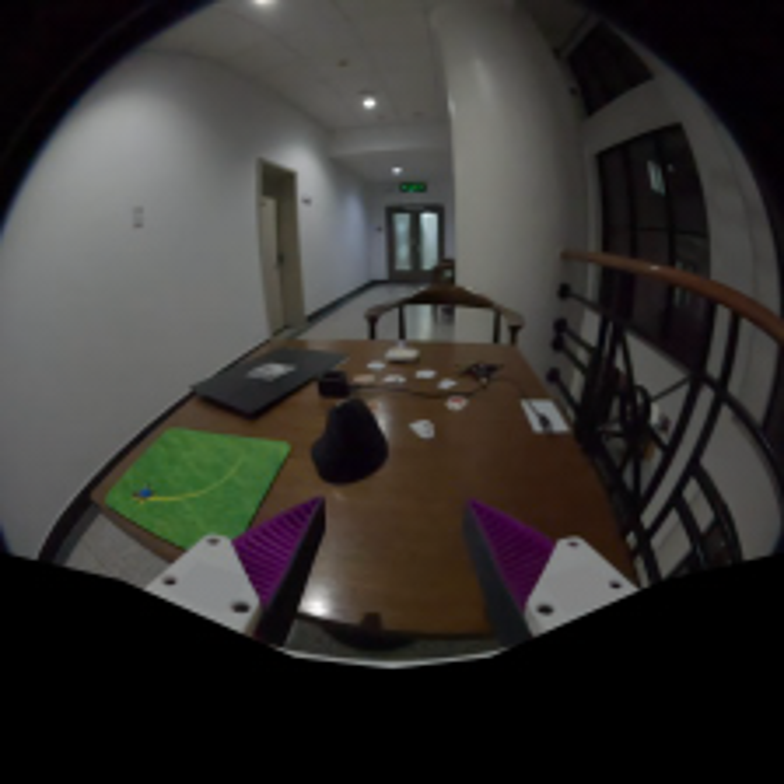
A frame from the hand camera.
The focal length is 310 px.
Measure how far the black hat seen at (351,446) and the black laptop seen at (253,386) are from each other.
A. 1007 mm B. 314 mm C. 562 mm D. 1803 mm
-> B.
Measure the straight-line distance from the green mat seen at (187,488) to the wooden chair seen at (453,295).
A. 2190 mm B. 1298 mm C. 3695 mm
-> B.
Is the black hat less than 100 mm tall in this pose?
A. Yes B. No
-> A.
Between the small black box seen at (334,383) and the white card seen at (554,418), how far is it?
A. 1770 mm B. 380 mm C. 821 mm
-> B.
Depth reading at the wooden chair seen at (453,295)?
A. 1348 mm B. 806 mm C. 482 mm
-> A.
